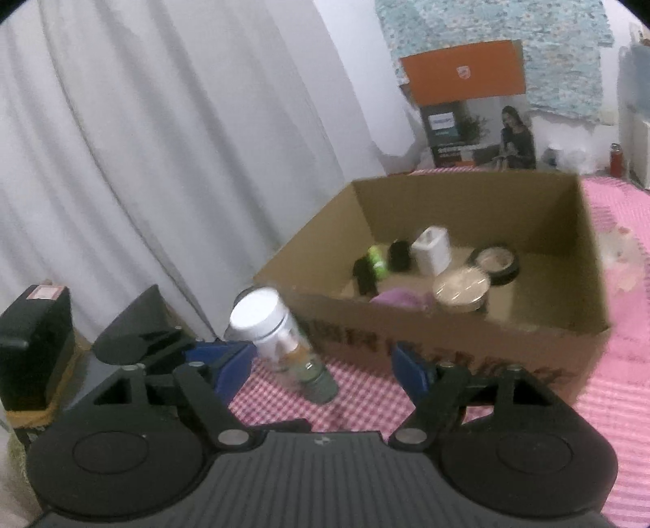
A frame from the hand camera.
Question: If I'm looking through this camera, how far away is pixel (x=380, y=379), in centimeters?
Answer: About 27.5 centimeters.

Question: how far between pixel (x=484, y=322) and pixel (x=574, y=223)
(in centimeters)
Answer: About 21.8 centimeters.

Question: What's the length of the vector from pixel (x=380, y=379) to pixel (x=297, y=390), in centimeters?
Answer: About 8.7 centimeters.

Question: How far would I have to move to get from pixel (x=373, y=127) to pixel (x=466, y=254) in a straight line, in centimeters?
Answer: About 115.7 centimeters.

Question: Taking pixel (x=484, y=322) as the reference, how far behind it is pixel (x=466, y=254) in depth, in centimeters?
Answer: About 20.1 centimeters.

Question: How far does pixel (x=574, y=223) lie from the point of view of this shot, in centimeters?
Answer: About 24.5 centimeters.

